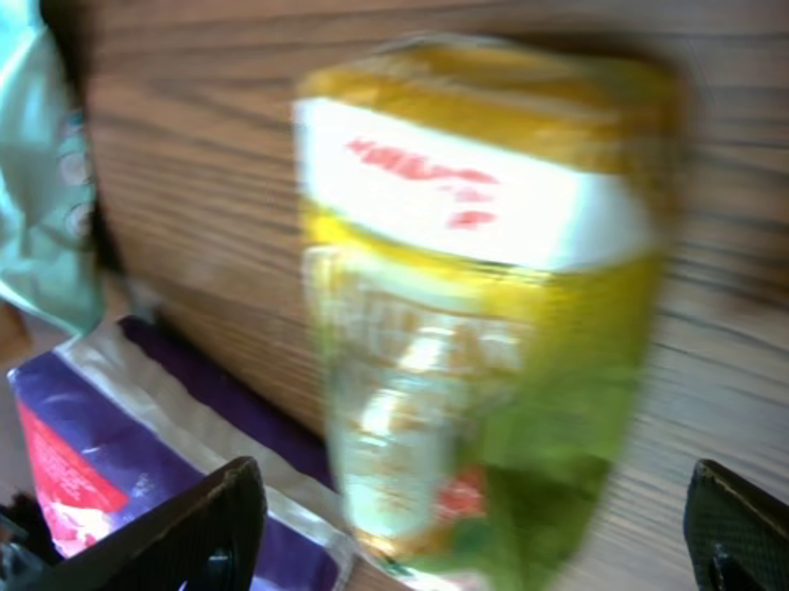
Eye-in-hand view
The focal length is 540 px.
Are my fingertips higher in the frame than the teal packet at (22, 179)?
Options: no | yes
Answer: no
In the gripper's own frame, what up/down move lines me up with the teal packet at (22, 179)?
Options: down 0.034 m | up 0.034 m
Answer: up 0.034 m
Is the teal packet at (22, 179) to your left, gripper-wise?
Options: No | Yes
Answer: Yes
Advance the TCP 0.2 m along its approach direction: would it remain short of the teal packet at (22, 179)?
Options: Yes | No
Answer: No
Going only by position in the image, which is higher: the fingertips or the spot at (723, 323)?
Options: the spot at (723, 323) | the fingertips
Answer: the spot at (723, 323)
